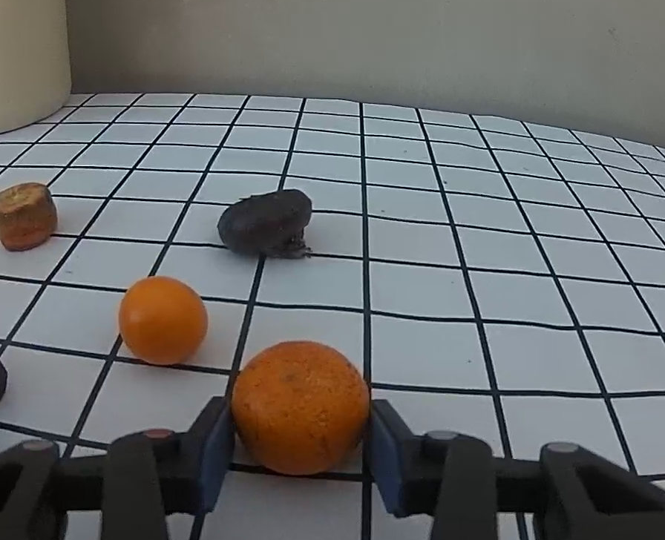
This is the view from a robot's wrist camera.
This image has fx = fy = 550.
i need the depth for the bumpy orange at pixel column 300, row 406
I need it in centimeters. 12.8 cm.
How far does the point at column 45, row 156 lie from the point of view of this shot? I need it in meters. 0.334 m.
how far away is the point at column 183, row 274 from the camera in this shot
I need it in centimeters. 23.5 cm.
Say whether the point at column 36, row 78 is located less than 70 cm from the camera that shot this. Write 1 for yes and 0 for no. 1
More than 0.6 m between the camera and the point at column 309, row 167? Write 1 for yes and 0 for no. 0
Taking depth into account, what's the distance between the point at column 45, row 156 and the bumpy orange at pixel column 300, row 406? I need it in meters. 0.298 m.
